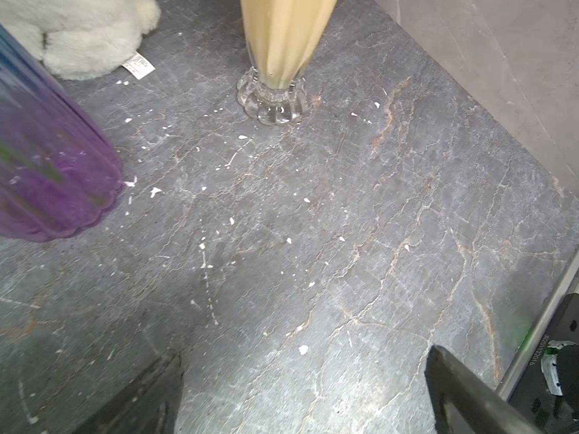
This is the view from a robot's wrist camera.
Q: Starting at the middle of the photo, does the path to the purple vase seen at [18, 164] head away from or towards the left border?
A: towards
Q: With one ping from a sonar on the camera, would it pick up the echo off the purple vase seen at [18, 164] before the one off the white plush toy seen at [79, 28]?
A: yes
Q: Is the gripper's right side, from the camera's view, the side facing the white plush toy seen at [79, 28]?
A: no
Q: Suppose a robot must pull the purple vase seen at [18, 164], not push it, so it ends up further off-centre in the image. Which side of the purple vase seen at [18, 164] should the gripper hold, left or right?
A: left
